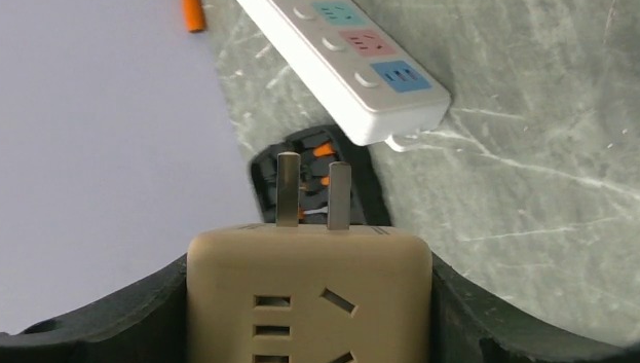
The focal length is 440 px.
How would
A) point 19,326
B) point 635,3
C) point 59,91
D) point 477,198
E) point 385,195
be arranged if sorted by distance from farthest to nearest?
point 59,91
point 19,326
point 385,195
point 477,198
point 635,3

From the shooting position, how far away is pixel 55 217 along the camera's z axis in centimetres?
59.4

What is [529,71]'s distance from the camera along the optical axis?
25.5 cm

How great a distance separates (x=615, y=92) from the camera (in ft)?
0.714

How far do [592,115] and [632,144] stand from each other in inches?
0.97

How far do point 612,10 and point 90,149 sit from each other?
61.3 centimetres

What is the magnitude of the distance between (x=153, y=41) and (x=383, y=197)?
454 mm

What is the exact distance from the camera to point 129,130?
645mm

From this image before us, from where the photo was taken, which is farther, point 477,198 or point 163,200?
point 163,200

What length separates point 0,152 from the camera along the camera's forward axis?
0.569 metres

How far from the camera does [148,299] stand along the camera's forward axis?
0.093 m

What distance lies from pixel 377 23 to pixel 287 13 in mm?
76

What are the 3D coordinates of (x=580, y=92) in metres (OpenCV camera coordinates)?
(0.140, -0.048, 0.232)

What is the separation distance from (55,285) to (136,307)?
0.600m

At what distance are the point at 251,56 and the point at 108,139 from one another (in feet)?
0.774

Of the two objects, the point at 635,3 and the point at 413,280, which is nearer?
the point at 413,280

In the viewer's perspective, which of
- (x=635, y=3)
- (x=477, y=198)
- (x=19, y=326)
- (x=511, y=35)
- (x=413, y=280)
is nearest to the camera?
(x=413, y=280)

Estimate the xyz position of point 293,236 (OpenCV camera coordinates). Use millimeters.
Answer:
(-6, 13, 103)

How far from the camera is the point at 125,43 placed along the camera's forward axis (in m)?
0.649

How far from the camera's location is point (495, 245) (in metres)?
0.313

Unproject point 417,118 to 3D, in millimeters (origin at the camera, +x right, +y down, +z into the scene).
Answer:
(66, -42, 298)

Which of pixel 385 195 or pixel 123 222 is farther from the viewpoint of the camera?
pixel 123 222

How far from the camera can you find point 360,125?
28.1 centimetres
